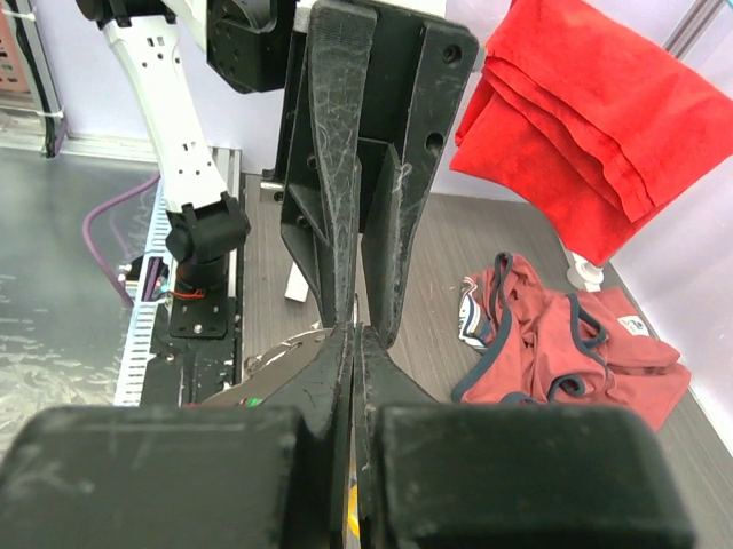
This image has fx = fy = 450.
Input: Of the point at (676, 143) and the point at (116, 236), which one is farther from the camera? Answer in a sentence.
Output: Seen from the camera, of the point at (116, 236) and the point at (676, 143) the further one is the point at (116, 236).
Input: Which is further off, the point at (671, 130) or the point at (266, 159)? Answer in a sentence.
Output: Of the two, the point at (671, 130) and the point at (266, 159), the farther is the point at (266, 159).
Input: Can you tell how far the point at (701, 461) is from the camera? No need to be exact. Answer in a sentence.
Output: The camera sees the point at (701, 461) at a depth of 63cm.
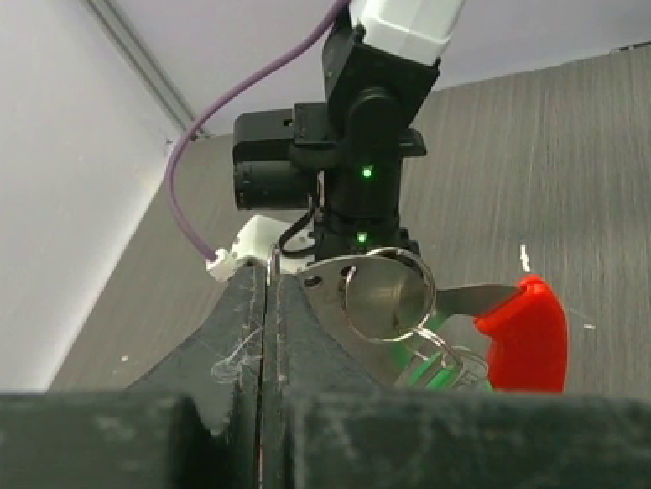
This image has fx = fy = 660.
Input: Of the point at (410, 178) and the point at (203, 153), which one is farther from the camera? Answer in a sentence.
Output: Seen from the camera, of the point at (203, 153) and the point at (410, 178) the further one is the point at (203, 153).
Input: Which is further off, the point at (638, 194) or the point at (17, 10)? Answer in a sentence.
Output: Of the two, the point at (638, 194) and the point at (17, 10), the farther is the point at (17, 10).
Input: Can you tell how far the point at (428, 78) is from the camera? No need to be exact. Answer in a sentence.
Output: The camera sees the point at (428, 78) at a depth of 39cm.
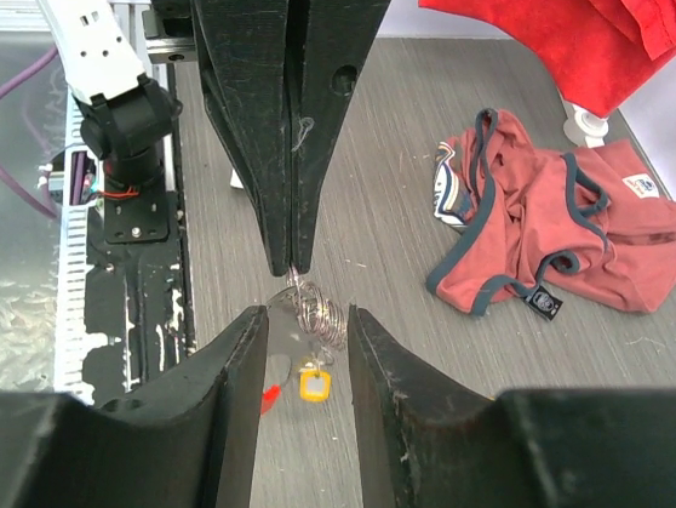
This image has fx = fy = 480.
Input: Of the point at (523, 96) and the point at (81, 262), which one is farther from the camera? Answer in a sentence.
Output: Seen from the camera, of the point at (81, 262) and the point at (523, 96) the further one is the point at (523, 96).
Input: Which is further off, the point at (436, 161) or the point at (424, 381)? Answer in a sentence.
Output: Of the two, the point at (436, 161) and the point at (424, 381), the farther is the point at (436, 161).
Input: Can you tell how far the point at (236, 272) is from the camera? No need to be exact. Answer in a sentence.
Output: The camera sees the point at (236, 272) at a depth of 54cm.
